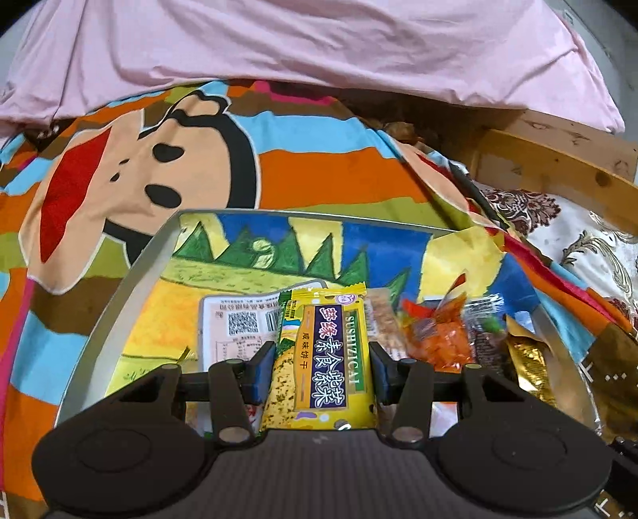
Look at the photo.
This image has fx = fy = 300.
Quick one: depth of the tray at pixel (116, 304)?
around 18.3 cm
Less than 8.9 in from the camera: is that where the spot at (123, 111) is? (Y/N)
N
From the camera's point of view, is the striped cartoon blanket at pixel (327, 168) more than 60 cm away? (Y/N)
N
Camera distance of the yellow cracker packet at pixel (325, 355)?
around 13.0 cm
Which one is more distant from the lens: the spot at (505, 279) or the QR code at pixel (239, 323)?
the spot at (505, 279)
